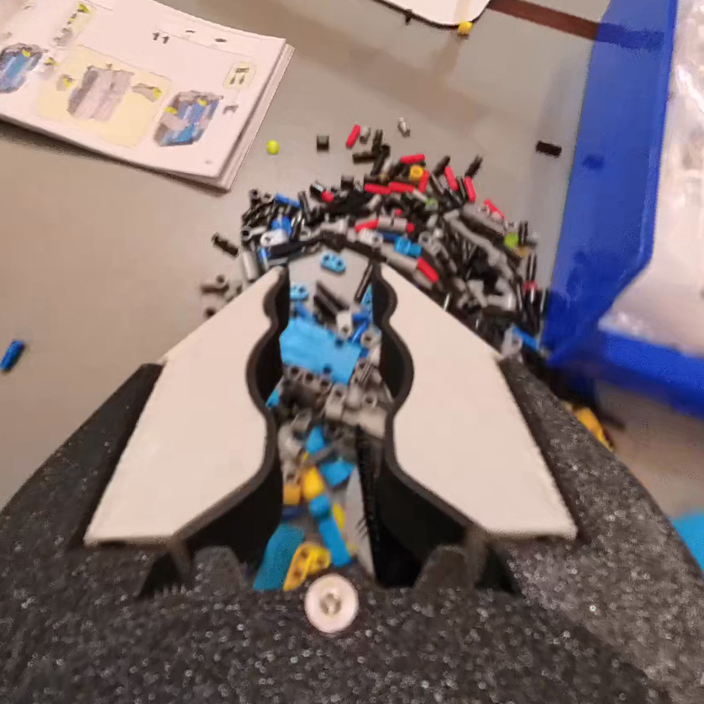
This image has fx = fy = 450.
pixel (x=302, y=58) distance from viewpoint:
29.6cm
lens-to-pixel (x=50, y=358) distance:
22.6cm
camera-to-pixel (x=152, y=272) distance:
24.4cm
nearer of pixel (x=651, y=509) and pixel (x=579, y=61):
Pixel (x=651, y=509)
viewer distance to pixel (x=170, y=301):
24.1cm
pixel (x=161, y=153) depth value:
26.0cm
